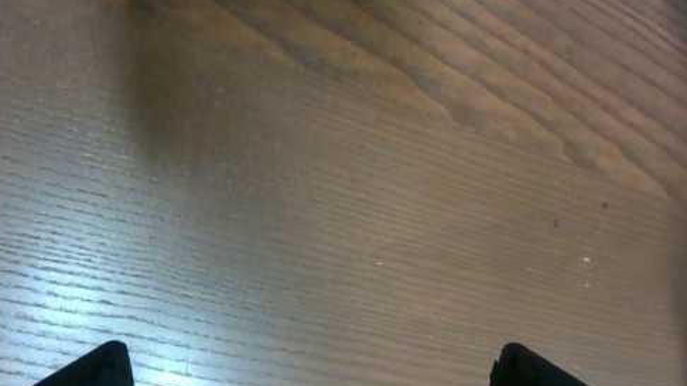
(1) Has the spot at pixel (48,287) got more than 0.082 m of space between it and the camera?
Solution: yes
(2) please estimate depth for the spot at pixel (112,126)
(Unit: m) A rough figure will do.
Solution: 0.19 m
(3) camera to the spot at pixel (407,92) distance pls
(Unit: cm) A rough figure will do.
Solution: 23 cm
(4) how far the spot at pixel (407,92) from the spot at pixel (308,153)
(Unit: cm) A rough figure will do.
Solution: 6 cm
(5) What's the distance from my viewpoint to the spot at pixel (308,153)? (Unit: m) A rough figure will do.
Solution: 0.22 m
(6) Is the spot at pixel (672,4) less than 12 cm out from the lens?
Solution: no
